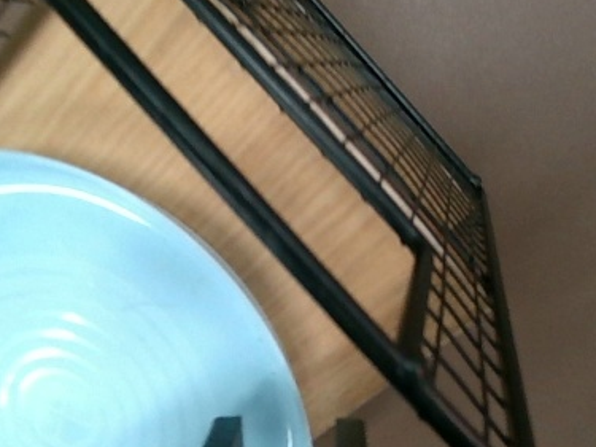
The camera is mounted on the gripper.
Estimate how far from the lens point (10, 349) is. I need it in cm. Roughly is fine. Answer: 20cm
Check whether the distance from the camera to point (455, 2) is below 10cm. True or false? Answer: false
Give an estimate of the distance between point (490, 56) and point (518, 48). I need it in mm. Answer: 14mm
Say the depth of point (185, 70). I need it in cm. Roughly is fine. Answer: 18cm
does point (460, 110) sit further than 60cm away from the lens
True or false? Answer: false
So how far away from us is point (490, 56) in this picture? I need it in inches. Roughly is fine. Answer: 12in
